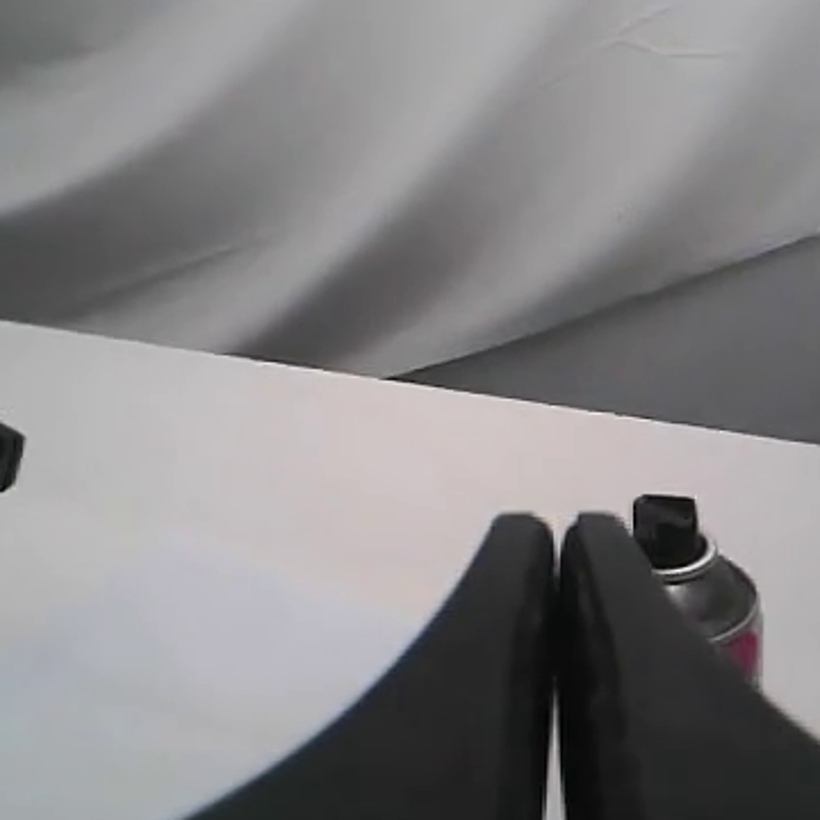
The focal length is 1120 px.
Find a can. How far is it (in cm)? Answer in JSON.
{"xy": [707, 584], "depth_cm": 33.8}
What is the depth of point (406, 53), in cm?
101.3
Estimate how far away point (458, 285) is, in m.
1.101
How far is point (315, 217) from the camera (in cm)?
112.3
